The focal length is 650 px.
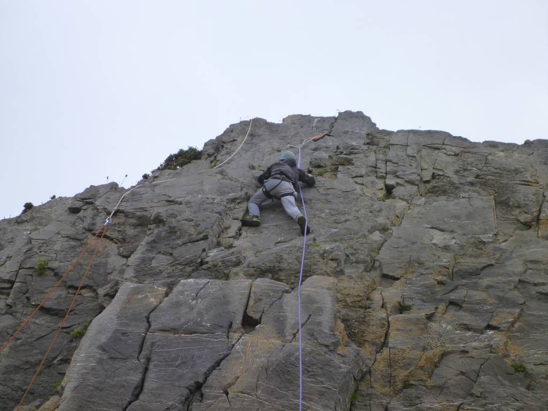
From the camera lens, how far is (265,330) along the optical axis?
11.3 meters

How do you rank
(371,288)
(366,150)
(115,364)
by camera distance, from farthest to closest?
(366,150)
(371,288)
(115,364)

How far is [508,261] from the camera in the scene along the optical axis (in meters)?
13.4

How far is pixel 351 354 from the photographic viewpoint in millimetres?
10875

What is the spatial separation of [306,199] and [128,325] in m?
6.43

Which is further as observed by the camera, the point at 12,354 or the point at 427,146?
the point at 427,146

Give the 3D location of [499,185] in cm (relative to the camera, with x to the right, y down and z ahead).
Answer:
(571, -51, 1650)

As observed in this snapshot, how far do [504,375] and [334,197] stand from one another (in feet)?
22.7

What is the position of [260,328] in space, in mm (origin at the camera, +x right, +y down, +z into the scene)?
(-229, 2156, 11367)

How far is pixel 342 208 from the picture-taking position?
16.0 m

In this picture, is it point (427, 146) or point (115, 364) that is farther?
point (427, 146)

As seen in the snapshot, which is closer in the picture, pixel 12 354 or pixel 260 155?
pixel 12 354

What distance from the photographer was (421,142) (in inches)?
741

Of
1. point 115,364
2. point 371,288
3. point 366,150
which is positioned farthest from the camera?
point 366,150

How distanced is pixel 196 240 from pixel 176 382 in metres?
4.46

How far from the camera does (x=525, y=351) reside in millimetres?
11172

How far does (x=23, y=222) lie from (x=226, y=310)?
7997 mm

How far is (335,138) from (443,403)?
35.0 feet

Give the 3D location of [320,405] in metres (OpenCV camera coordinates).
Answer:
(0.71, 3.06, 9.96)

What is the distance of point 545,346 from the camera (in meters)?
11.2

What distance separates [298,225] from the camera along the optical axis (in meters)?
15.3

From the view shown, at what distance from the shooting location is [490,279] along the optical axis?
12883 millimetres

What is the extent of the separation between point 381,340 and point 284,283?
2.15m
